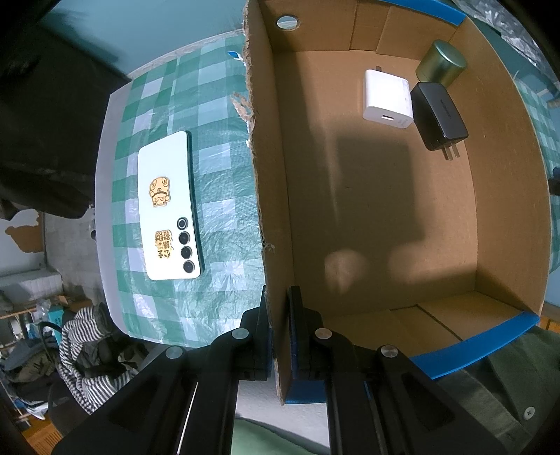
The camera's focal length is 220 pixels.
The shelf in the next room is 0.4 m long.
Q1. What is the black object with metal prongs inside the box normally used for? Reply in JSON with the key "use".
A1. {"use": "plugging into a wall outlet to power or charge a device"}

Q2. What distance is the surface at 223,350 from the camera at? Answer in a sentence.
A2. The camera depth at the surface at 223,350 is 68mm.

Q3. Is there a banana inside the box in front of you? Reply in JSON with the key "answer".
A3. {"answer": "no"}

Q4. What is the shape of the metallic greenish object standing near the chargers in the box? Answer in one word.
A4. Cylindrical

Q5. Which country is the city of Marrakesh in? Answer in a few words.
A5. Morocco

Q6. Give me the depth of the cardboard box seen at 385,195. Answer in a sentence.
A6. In this image, the depth of the cardboard box seen at 385,195 is roughly 181mm.

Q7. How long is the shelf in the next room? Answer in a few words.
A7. 0.4 m

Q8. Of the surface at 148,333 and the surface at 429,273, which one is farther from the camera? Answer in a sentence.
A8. Of the pair the surface at 429,273 and the surface at 148,333, the one farther out is the surface at 148,333.

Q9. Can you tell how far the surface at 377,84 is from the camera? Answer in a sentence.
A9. From where the picture was taken, the surface at 377,84 is about 150mm away.

